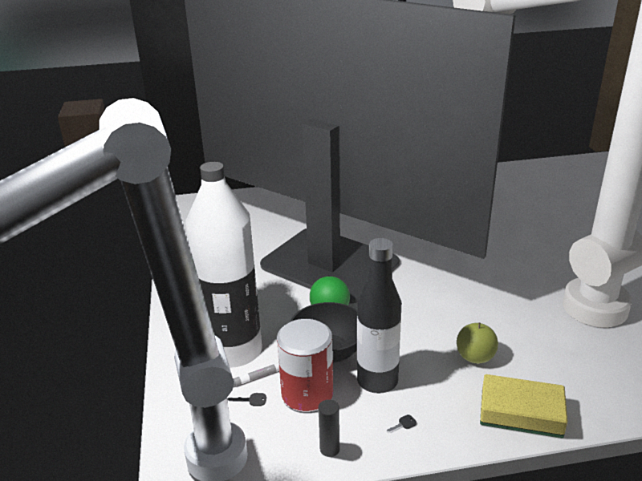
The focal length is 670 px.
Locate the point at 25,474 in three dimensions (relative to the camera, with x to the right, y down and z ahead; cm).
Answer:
(-80.0, 63.3, 181.3)

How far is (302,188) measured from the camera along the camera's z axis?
118.6 cm

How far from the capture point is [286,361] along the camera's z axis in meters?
0.883

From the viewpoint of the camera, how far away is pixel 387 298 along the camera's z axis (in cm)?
87.5

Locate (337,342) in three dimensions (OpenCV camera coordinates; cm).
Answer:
(2.6, 15.9, 104.1)

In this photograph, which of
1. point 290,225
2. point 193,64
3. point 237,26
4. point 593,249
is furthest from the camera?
point 290,225

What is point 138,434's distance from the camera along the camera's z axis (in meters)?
1.922

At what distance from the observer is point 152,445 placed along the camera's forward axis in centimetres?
88.0

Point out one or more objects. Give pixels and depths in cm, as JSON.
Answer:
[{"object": "key", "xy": [252, 399], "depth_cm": 94.2}, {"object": "sponge", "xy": [523, 406], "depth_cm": 88.0}, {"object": "ball", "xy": [329, 291], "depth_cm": 106.4}, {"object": "bottle", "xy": [379, 323], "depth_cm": 88.5}]

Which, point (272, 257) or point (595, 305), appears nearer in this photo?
point (595, 305)

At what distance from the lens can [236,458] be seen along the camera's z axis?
82.0 centimetres

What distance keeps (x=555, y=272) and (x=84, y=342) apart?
5.447 ft

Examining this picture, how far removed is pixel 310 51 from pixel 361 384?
1.685 feet

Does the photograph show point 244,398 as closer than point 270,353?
Yes

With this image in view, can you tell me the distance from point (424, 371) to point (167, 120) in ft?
4.308

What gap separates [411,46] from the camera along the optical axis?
93.7 centimetres

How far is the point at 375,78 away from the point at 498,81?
0.632 feet

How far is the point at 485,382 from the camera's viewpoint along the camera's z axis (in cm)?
91.9
